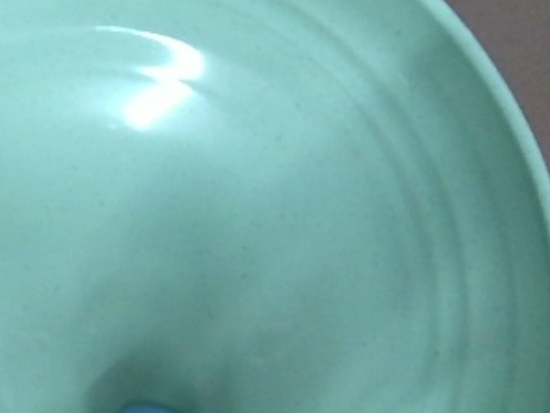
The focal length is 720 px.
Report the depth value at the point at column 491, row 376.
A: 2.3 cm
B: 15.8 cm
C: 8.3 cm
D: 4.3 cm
B
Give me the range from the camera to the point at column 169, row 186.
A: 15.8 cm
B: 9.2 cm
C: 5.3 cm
A
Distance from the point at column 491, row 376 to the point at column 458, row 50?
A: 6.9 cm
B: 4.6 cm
A
